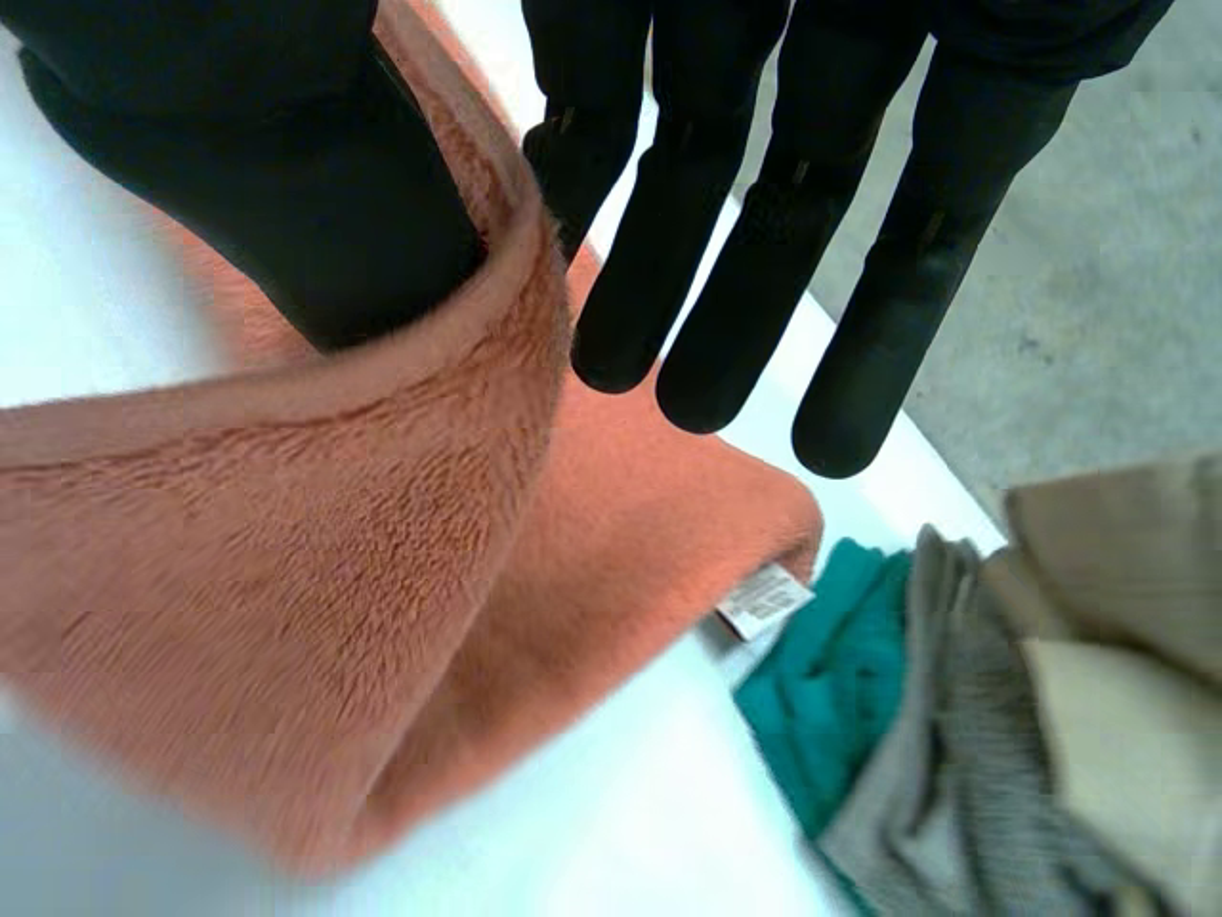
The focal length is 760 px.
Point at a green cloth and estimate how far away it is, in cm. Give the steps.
Location: (821, 698)
Edge pixels: (777, 644), (892, 717)
Size in the image = √((892 − 777)² + (717 − 644)²) = 136 px
Real size ≈ 5.6 cm
Depth = focal length × real size ÷ size in the image = 760 × 5.6 ÷ 136 = 31.3 cm
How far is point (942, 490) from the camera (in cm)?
59.7
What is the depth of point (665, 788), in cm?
25.9
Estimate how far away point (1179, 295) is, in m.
0.520
